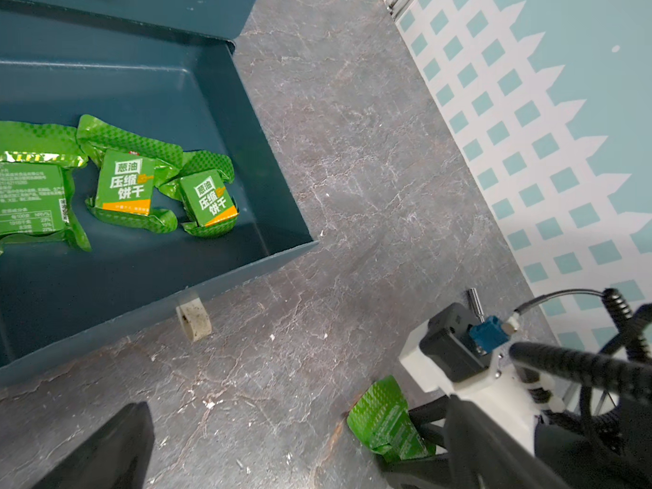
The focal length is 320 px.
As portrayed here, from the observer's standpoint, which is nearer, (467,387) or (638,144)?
(467,387)

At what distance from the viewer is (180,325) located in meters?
0.213

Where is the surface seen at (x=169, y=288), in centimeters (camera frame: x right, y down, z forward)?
(-11.3, 3.0, 21.6)

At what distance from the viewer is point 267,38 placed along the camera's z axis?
38.3 centimetres

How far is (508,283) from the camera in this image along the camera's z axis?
51.6cm

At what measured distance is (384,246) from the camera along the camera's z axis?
374 millimetres

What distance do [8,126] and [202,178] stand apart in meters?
0.118

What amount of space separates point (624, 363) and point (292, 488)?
0.662ft

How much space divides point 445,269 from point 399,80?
1.044 ft

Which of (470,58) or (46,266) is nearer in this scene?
(46,266)

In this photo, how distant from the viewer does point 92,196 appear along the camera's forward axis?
203 mm

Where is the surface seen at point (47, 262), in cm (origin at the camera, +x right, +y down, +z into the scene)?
(-17.1, 1.0, 17.6)

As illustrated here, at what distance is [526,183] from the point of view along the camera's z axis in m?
0.596

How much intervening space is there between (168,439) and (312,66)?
0.413 meters

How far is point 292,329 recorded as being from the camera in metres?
0.266

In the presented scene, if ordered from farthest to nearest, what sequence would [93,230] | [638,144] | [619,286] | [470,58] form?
[470,58] → [619,286] → [638,144] → [93,230]

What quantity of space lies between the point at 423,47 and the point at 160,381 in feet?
2.461

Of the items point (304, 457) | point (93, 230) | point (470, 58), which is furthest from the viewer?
point (470, 58)

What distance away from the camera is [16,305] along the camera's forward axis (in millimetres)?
162

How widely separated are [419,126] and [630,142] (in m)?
0.283

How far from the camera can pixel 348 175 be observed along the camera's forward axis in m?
0.383

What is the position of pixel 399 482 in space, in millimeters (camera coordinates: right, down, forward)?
(56, 174, 254)

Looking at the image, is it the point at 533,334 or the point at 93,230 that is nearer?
the point at 93,230
